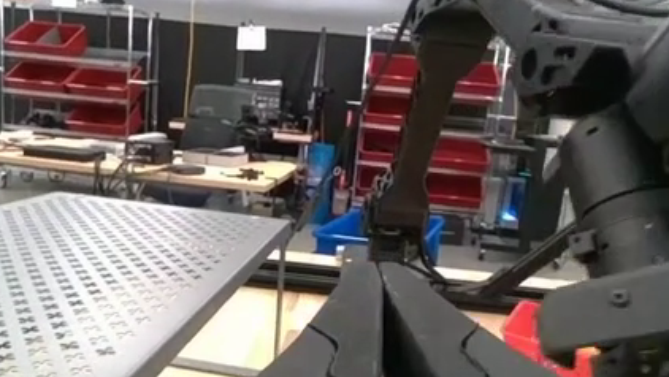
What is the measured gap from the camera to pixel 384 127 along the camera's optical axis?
4.438 metres

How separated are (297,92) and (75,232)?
440.9 centimetres

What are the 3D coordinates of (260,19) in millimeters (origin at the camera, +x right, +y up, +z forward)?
(-695, 1588, 4858)

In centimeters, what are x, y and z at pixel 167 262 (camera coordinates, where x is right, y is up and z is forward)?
(-10.6, -4.7, 32.2)

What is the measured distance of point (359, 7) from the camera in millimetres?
4898

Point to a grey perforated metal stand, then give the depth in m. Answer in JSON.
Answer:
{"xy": [26, 292], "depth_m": 0.259}

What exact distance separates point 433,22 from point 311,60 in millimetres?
4317

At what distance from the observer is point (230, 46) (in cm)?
470.4

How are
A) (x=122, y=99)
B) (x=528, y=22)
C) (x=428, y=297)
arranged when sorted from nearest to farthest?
1. (x=428, y=297)
2. (x=528, y=22)
3. (x=122, y=99)

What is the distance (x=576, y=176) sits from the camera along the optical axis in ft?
0.832

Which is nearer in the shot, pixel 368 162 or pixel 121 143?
pixel 121 143

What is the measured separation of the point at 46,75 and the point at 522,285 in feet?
15.485

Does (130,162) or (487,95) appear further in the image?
(487,95)

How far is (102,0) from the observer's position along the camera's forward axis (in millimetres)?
4542

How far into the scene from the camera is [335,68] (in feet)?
15.298

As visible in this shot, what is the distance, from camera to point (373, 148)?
444.5cm

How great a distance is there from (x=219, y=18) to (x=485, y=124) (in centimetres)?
263.4

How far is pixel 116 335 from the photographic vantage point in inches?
8.76
